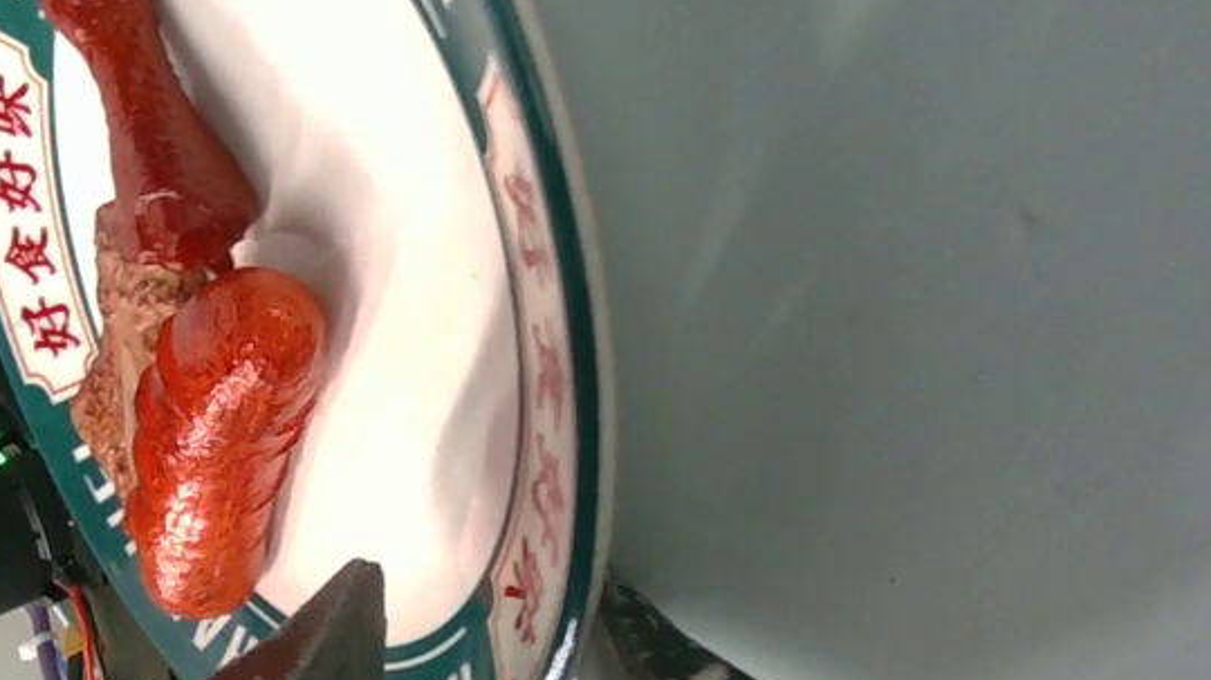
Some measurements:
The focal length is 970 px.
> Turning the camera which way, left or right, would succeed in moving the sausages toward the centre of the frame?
Left.
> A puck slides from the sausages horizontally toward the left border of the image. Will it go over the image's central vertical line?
No.
